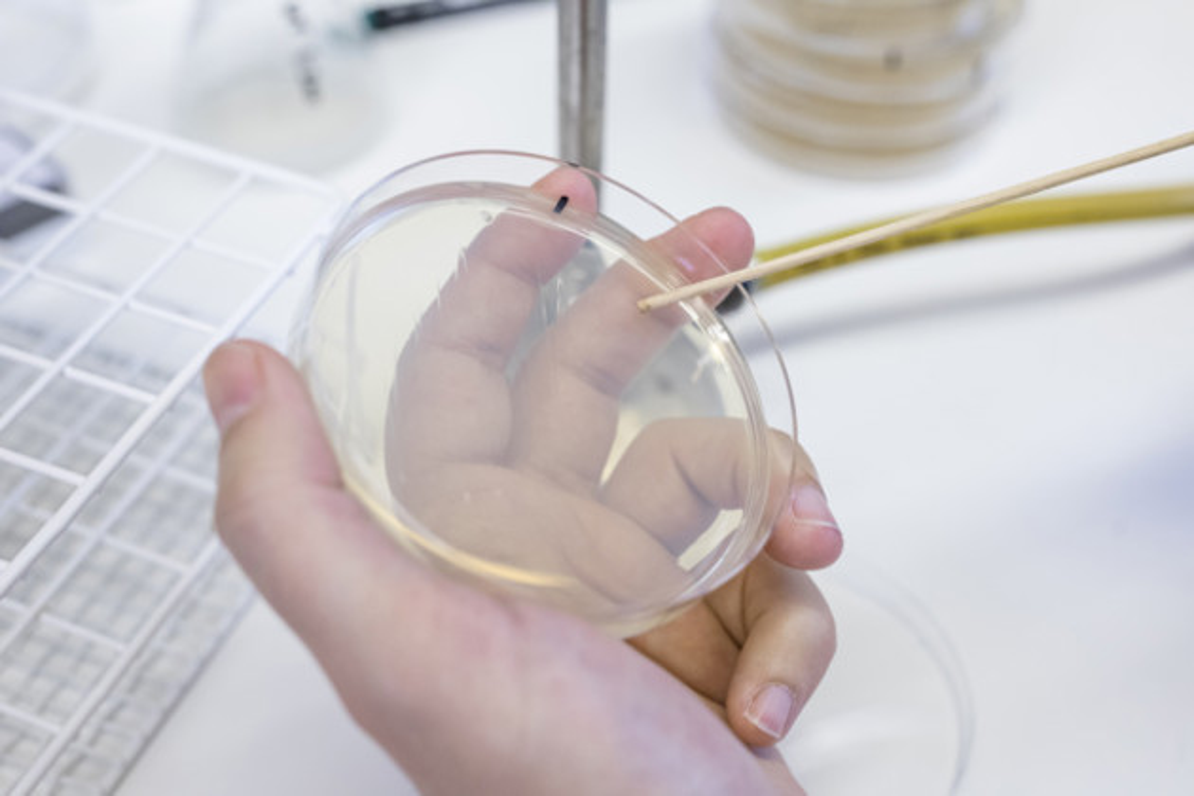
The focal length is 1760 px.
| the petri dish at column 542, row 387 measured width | 0.088 m |
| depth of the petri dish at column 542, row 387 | 0.299 m |
